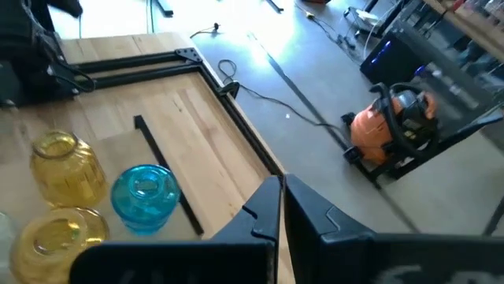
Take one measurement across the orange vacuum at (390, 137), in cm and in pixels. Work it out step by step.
Actual size: about 57.0 cm
Edge pixels: (387, 87), (393, 166)
Size in the image = sqrt((393 - 387)^2 + (166 - 87)^2) = 79 px
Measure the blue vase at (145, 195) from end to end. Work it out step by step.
Actual size: about 7.0 cm
Edge pixels: (122, 219), (170, 171)
Size in the image = sqrt((170 - 122)^2 + (219 - 171)^2) = 68 px
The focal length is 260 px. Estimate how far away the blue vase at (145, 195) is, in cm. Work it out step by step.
Distance from the camera = focal length * actual size / size in the image = 260 * 7.0 / 68 = 26.8 cm
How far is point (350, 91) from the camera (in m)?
2.546
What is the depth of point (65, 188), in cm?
25.6
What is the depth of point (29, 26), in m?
0.428
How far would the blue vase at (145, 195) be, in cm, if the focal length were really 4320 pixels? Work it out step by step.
Distance from the camera = focal length * actual size / size in the image = 4320 * 7.0 / 68 = 444.7 cm
